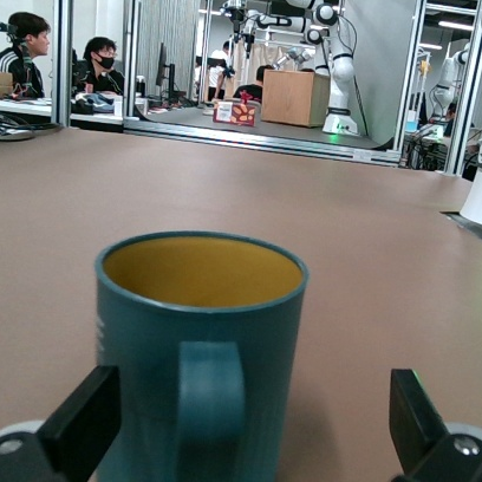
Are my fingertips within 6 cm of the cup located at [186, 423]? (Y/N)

Y

